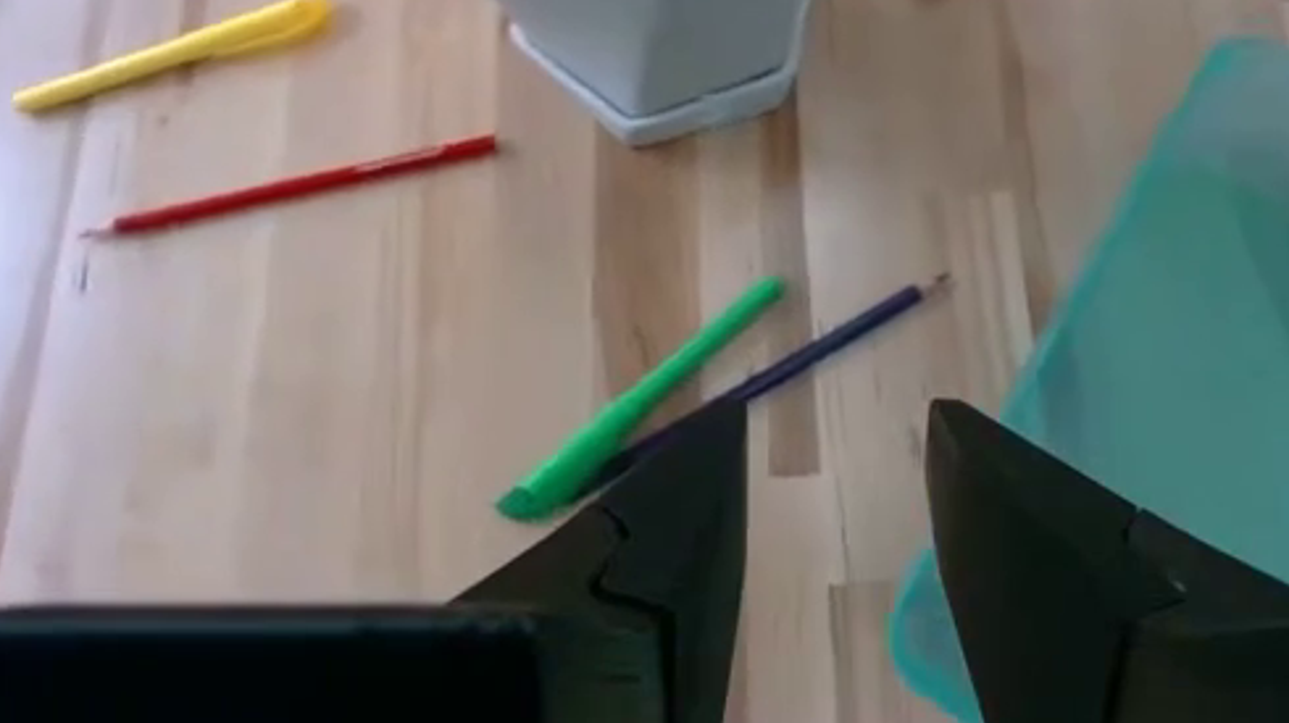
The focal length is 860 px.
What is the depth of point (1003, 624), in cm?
8.1
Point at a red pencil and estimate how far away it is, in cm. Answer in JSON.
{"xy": [293, 185], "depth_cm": 35.5}
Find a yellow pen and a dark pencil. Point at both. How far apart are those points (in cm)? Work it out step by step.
Yellow pen: at (172, 51), depth ≈ 37.0 cm
Dark pencil: at (808, 350), depth ≈ 33.7 cm
Difference across the image ≈ 30.6 cm
Depth difference = 37.0 − 33.7 = 3.3 cm
Straight-line distance = √(difference across the image² + depth difference²) = √(30.6² + 3.3²) = 30.8 cm
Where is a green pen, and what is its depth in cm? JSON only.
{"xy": [643, 398], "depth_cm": 32.7}
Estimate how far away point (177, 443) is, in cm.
32.7
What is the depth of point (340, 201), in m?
0.356
